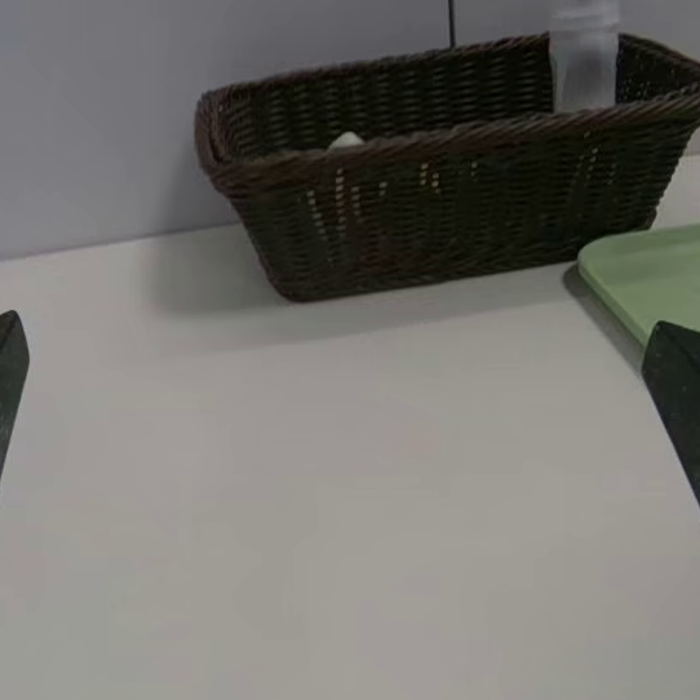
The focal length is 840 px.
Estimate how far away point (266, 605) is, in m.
0.299
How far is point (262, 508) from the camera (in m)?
0.348
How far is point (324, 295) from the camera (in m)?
0.507
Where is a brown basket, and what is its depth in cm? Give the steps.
Pixel: (455, 180)
Edges: (231, 199), (699, 124)
Size in the image = √((699 - 231)² + (199 - 124)²) = 474 px
True size ≈ 25.7 cm
Depth = focal length · true size / size in the image = 840 · 25.7 / 474 = 45.5 cm
